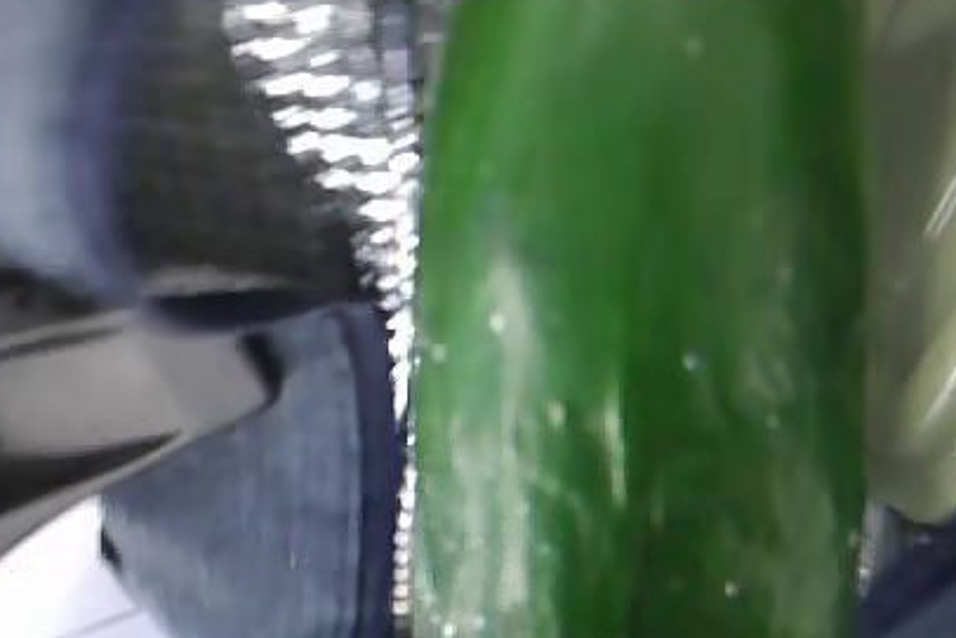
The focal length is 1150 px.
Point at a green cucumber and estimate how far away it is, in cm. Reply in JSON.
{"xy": [636, 439], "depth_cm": 9.0}
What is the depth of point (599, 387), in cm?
8.9
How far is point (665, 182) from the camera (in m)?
0.09
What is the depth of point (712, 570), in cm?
9.5
